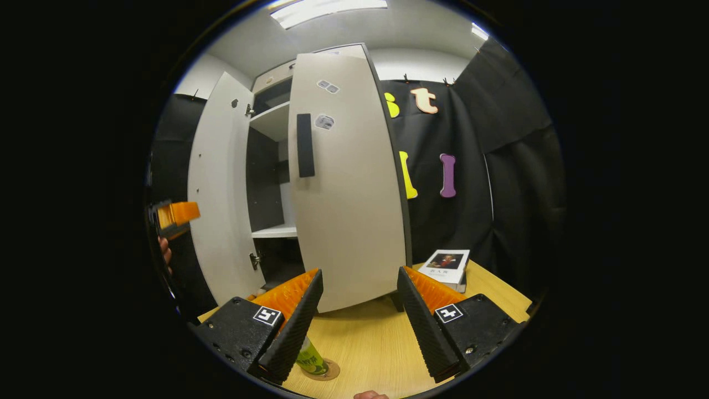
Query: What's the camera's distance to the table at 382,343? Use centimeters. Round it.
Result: 35
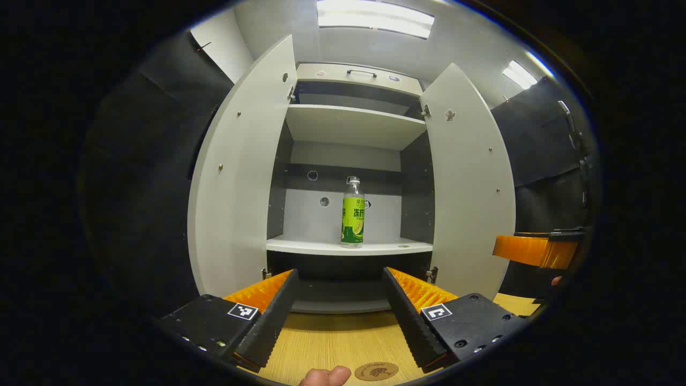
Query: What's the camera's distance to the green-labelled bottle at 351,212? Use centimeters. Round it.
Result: 43
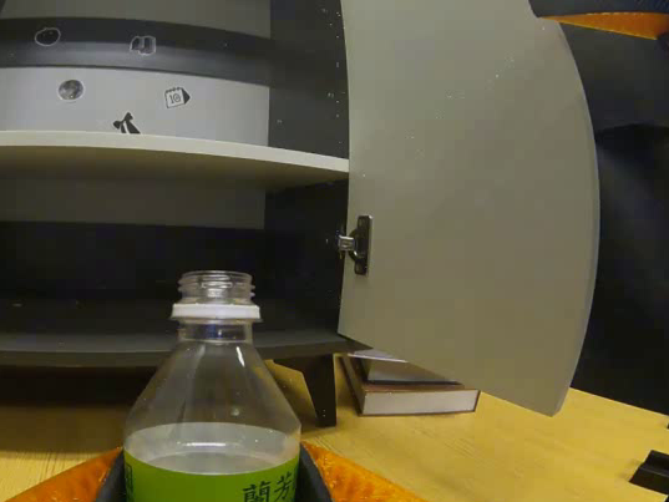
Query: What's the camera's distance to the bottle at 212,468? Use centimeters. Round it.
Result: 9
